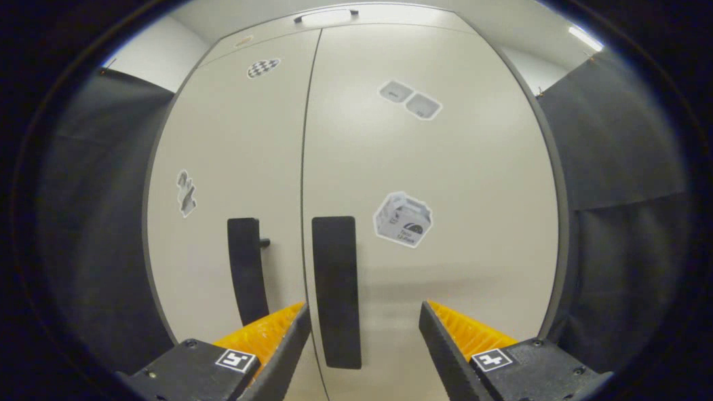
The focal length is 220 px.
Side to side, the width of the small sticker at column 401, row 218 is about 45 mm.
Relative to the camera, the small sticker at column 401, row 218 sits at a depth of 168 mm.
